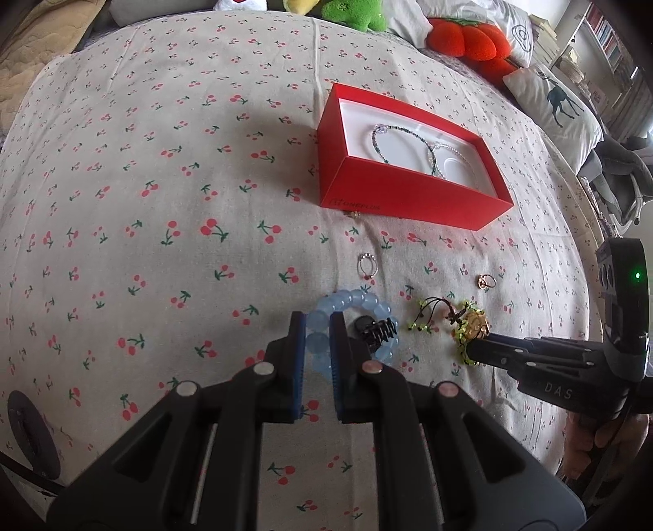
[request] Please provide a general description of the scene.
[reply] A black gripper reaches over a bed covered with a light, cherry-patterned sheet, where several pieces of jewellery lie near an open red box. The box holds a bracelet, and a beaded bracelet rests by the gripper's jaws. Pillows and soft toys are visible towards the far side of the bed.
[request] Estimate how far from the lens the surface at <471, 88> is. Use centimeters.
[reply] 37.4cm.
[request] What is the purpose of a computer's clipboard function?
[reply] It temporarily stores copied or cut data so that it can be pasted elsewhere.
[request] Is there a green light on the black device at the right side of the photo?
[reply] Yes, a small green light is visible on the device.
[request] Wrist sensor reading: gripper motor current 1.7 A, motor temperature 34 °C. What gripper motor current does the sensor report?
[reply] The reported gripper motor current is 1.7 A.
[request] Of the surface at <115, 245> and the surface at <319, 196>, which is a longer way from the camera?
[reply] The surface at <319, 196>.
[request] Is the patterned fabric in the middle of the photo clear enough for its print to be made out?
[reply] Yes, the print on the fabric can be made out clearly.
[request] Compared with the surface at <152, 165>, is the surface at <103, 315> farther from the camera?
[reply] No.
